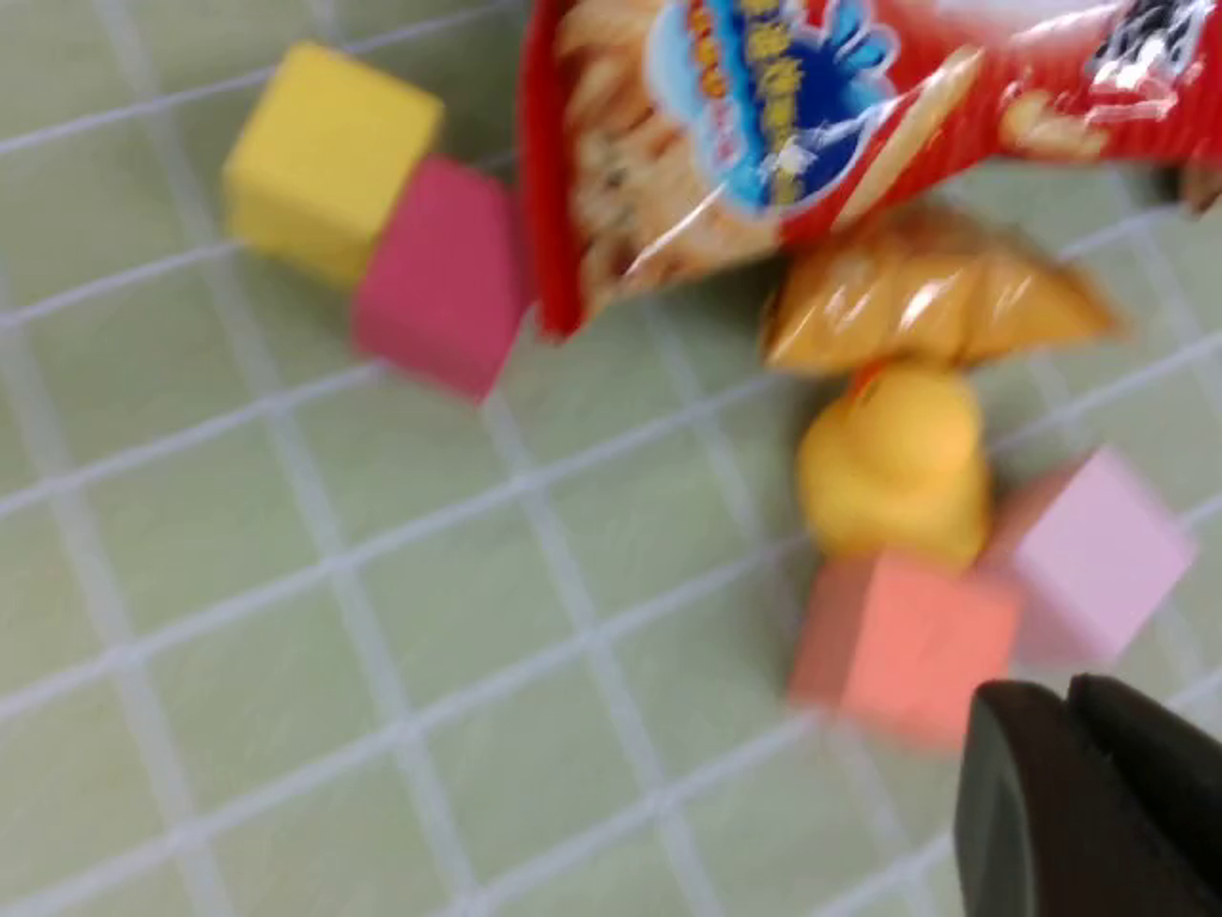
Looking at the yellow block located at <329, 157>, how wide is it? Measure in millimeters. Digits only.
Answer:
35
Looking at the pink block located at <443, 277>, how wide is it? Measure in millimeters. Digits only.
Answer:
35
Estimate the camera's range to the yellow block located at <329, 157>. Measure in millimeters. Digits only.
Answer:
257
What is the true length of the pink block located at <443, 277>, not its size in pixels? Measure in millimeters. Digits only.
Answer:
49
